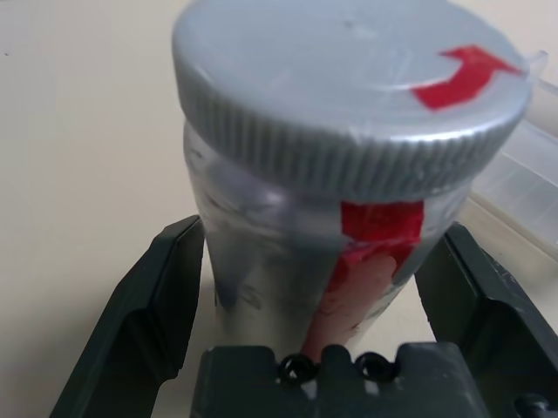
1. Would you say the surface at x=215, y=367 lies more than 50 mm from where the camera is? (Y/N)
Y
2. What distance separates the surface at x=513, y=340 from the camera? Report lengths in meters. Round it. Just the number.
0.07
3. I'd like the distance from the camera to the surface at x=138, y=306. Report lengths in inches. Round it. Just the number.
3
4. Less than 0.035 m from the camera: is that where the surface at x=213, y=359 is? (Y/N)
N
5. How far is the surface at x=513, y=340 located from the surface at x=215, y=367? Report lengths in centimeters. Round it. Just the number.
6
